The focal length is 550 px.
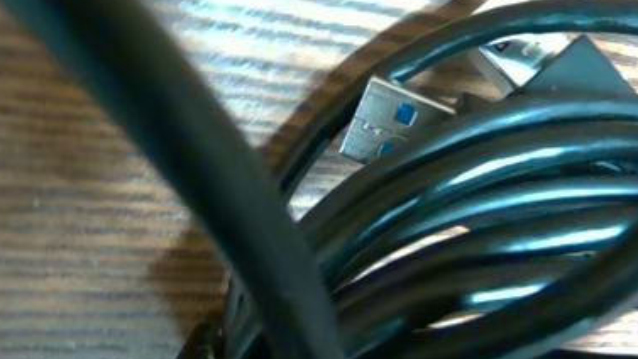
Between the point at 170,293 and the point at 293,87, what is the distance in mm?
39

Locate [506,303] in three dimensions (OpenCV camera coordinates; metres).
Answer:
(0.023, 0.016, 0.072)

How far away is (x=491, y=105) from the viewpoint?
0.082 m

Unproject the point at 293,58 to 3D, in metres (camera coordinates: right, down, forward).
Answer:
(-0.004, -0.018, 0.082)

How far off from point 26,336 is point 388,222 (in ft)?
0.193

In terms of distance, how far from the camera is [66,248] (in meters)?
0.080

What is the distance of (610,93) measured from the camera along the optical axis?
0.087 m

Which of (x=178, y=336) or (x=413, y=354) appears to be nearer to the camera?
(x=413, y=354)

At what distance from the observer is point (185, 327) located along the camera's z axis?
0.093 meters

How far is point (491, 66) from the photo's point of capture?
8.8 centimetres

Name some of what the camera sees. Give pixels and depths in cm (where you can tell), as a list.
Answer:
- strands [533,209]
- USB plug [400,122]: 8.4 cm

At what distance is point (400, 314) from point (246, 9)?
4.7 cm

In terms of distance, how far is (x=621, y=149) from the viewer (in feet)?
0.268

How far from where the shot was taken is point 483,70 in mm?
89

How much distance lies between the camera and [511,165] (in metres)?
0.079

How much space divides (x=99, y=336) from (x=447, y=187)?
60mm
